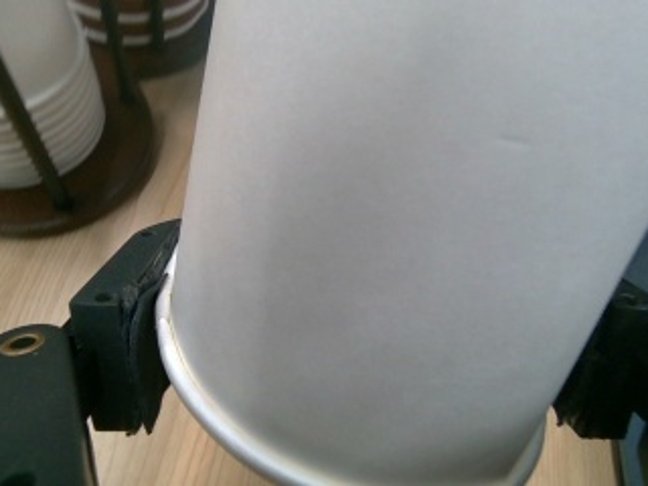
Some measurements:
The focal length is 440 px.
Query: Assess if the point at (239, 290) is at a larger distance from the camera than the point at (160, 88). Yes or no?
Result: no
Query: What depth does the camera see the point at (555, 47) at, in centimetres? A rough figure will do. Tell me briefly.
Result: Its depth is about 4 centimeters.
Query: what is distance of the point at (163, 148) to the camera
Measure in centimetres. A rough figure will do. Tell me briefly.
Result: About 22 centimeters from the camera.
